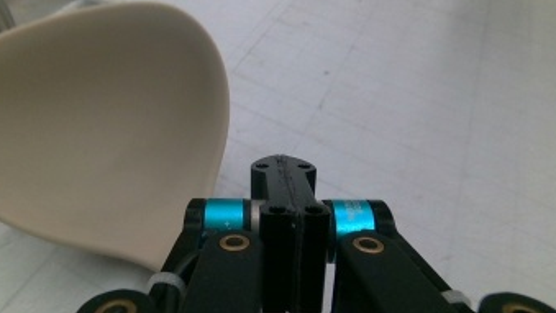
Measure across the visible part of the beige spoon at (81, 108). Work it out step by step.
True size ≈ 6.7 cm
Edges: (44, 238), (111, 5)
Size in pixels = sqrt((111 - 44)^2 + (238 - 5)^2) = 242 px
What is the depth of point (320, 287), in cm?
7.5
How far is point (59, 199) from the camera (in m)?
0.10
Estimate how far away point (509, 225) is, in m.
0.15
